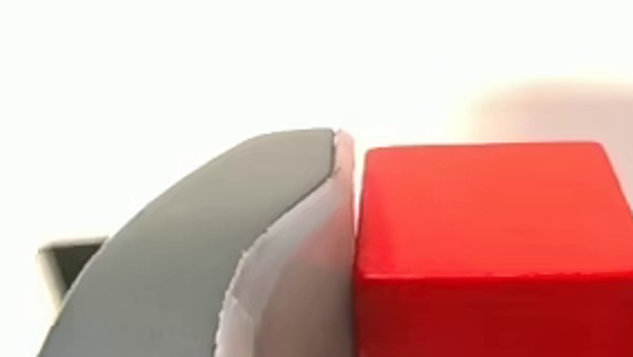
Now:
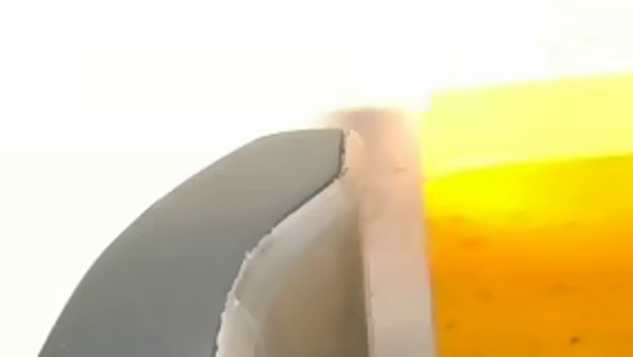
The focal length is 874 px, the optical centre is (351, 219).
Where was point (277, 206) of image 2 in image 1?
moved
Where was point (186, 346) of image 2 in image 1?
moved
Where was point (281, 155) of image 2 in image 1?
moved
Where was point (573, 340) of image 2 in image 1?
out of view
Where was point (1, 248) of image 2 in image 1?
out of view
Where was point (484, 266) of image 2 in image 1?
out of view
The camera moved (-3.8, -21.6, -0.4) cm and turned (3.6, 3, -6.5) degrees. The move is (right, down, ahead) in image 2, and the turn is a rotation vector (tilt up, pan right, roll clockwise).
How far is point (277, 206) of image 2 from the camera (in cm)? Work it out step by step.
In image 1: it moved, so can't triangulate
Depth ≈ 9.7 cm
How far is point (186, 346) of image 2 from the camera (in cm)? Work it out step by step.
In image 1: it moved, so can't triangulate
Depth ≈ 8.0 cm
